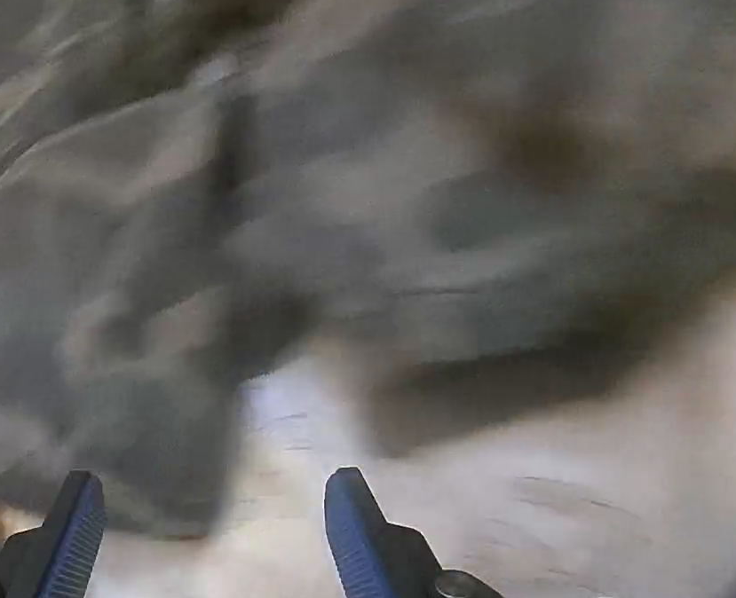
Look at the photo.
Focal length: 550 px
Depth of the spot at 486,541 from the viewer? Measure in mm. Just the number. 169
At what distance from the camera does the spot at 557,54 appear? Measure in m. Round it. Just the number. 0.16
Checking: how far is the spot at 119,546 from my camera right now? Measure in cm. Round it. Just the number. 24
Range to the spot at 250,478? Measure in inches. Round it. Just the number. 8
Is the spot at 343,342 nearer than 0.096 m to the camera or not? No
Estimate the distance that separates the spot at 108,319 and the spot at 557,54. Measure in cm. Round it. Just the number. 22
